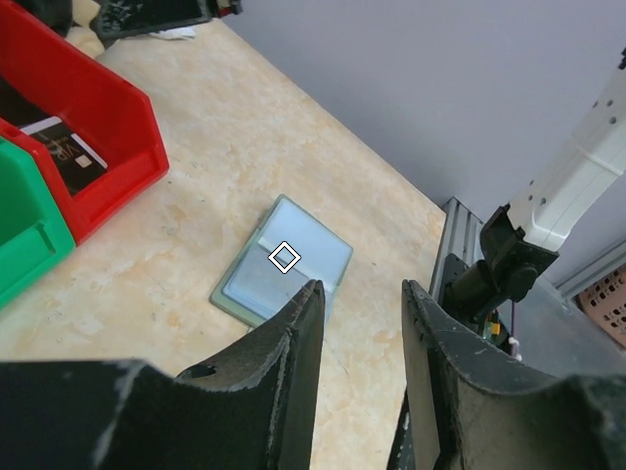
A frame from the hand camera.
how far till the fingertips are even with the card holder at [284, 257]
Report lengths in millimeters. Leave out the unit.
172
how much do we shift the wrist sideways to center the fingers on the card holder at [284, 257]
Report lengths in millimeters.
left 77
